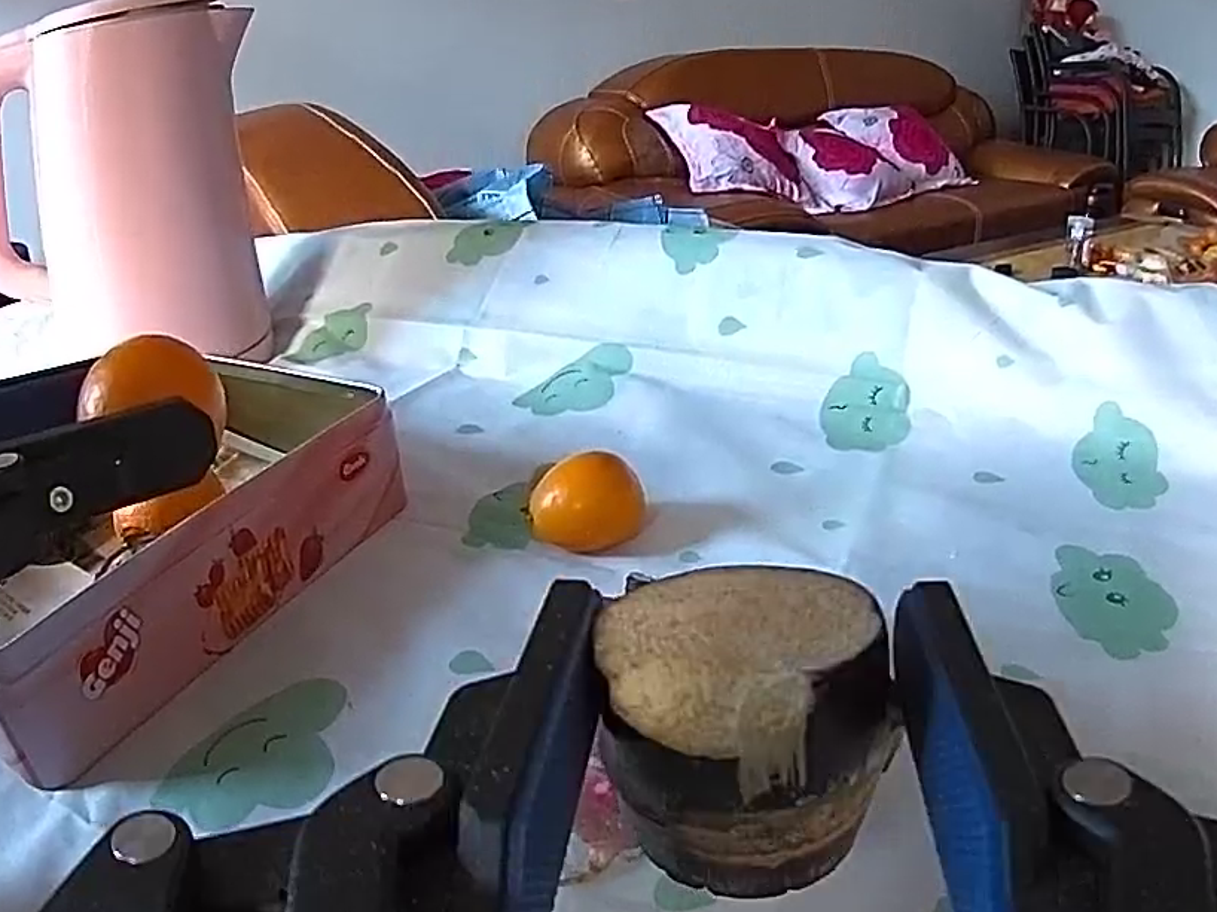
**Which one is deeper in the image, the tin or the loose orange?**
the loose orange

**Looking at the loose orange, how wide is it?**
~1.7 inches

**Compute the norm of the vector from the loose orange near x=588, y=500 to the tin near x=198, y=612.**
~5.5 inches

